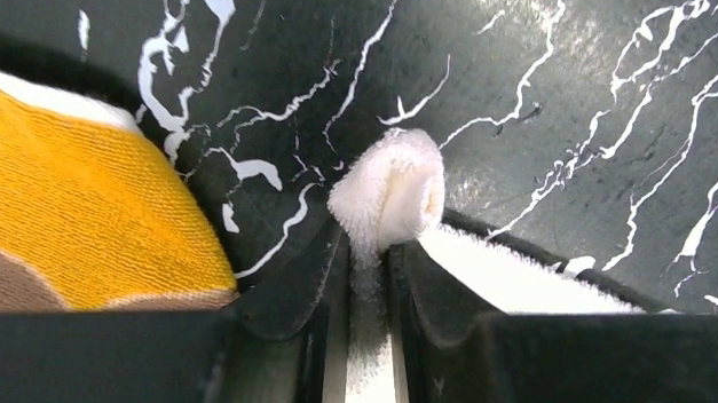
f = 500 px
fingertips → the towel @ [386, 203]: 2.1 centimetres
